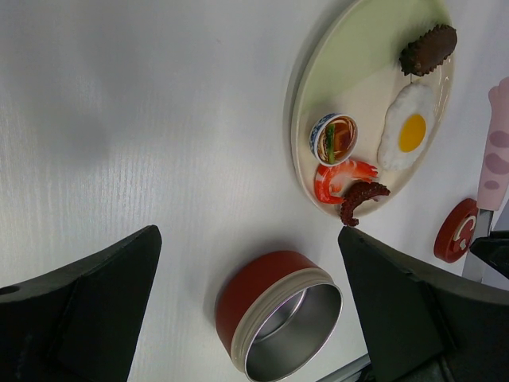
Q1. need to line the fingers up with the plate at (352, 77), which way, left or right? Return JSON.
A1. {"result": "right"}

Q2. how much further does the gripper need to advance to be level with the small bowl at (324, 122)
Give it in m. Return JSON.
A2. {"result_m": 0.105}

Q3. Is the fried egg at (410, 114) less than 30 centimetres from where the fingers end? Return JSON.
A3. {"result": true}

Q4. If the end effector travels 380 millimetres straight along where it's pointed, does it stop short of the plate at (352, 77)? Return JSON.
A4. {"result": false}

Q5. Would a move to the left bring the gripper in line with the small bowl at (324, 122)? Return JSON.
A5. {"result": false}

